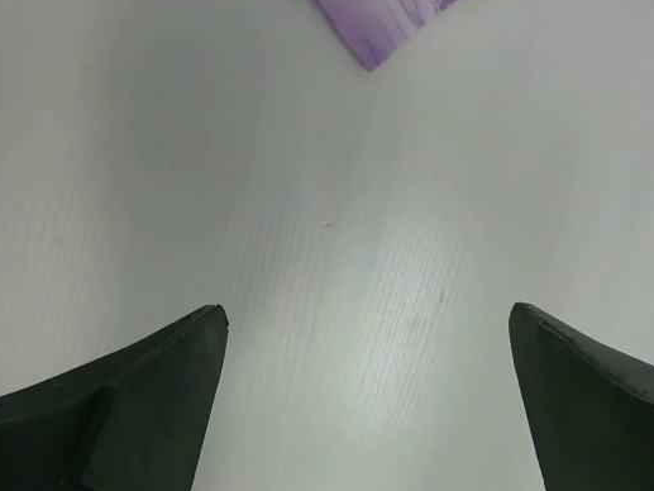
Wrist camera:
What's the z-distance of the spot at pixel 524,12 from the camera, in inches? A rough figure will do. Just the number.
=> 11
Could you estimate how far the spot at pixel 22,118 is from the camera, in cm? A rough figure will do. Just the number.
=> 24
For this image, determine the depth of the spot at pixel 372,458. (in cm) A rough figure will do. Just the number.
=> 31
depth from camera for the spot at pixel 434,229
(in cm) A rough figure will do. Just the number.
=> 29
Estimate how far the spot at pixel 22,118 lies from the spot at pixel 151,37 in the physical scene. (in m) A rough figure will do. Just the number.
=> 0.07
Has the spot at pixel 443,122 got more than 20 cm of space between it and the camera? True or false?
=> True.
